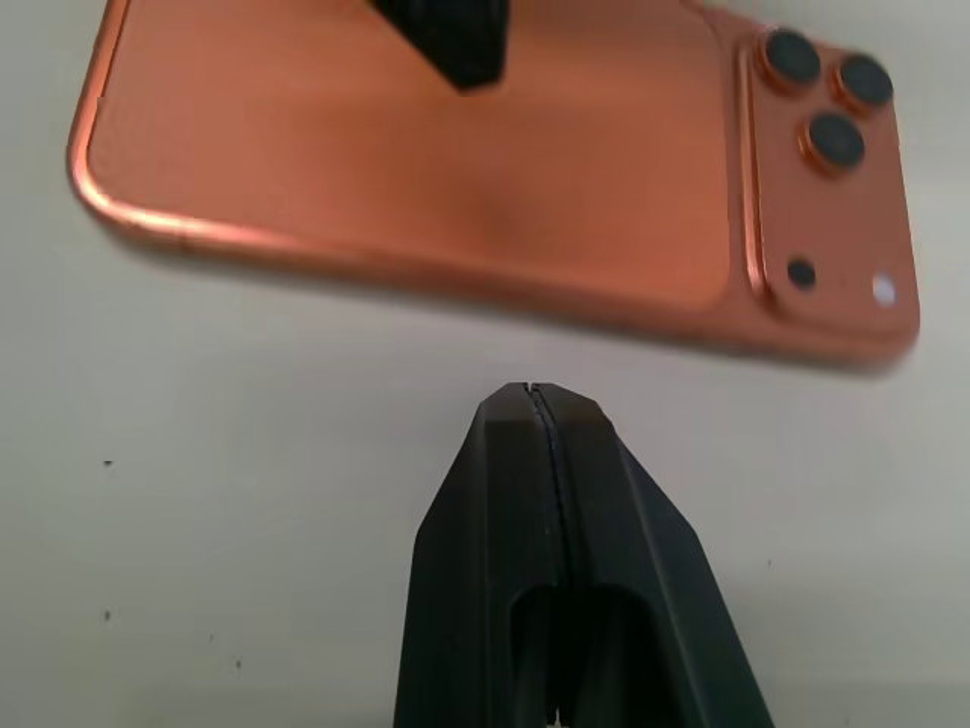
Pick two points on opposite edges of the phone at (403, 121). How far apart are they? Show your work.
True span ~ 17.5 cm
Endpoints: (91, 66), (905, 210)
Apparent span = sqrt((905 - 91)**2 + (210 - 66)**2) = 827 px
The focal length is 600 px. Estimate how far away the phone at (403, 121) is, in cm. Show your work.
Distance = focal length * true span / apparent span = 600 * 17.5 / 827 = 12.7 cm
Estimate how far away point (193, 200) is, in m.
0.103
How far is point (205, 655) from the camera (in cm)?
9.0
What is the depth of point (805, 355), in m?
0.132
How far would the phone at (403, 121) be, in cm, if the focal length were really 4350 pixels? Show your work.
Distance = focal length * true span / apparent span = 4350 * 17.5 / 827 = 92.0 cm
